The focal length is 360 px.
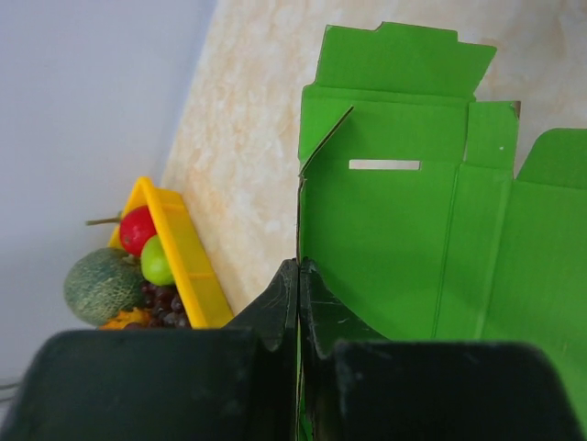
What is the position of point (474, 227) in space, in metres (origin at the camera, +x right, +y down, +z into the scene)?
(0.081, 0.003, 0.163)

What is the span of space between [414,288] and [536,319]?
0.168 feet

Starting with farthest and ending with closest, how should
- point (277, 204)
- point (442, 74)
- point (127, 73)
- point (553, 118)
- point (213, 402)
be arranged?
point (127, 73) > point (277, 204) > point (553, 118) > point (442, 74) > point (213, 402)

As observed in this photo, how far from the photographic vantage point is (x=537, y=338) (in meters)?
0.145

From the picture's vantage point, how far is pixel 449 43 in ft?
0.470

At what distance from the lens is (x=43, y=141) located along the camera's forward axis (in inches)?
18.88

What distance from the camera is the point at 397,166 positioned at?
16.1cm

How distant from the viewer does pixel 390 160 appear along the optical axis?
15.9 centimetres

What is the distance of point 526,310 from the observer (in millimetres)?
148

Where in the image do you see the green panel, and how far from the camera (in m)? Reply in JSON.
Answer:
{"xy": [404, 231], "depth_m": 0.169}

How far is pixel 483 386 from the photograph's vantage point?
3.1cm

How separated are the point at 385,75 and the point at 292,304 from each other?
104 millimetres

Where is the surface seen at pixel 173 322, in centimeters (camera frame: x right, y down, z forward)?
(-14.7, 12.0, 42.2)

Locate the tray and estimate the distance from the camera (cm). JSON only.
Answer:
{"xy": [189, 262], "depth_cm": 44.9}

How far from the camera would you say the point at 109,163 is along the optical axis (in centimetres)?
55.0

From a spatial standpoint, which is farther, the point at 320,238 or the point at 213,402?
the point at 320,238

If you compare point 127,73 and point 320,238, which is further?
point 127,73

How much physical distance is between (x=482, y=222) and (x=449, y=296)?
1.58 inches

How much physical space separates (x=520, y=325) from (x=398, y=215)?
0.069m
